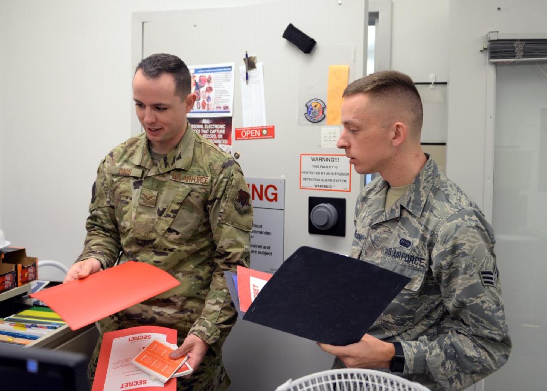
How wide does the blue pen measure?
0.01 m
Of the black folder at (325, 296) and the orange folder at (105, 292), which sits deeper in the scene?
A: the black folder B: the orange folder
B
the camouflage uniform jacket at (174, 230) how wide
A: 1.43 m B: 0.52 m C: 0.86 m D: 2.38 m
B
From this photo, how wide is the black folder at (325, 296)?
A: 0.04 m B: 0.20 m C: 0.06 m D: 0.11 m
B
